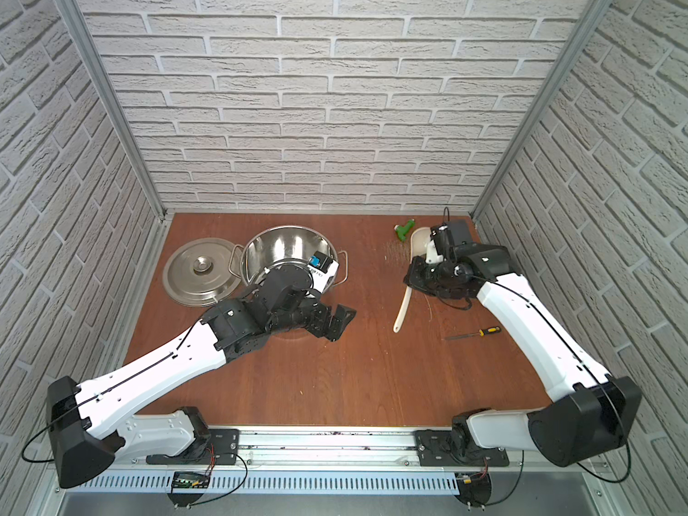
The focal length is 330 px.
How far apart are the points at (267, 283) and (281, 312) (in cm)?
5.5
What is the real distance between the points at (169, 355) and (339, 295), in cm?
65.0
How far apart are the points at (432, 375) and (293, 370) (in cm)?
36.5
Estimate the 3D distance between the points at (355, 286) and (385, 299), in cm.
9.7
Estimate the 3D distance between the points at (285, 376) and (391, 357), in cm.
28.7
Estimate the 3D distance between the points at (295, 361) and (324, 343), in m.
0.097
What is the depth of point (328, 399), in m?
0.826
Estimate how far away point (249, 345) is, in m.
0.490
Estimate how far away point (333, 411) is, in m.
0.809
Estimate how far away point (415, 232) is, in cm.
81.1
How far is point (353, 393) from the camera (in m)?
0.834
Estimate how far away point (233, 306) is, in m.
0.512
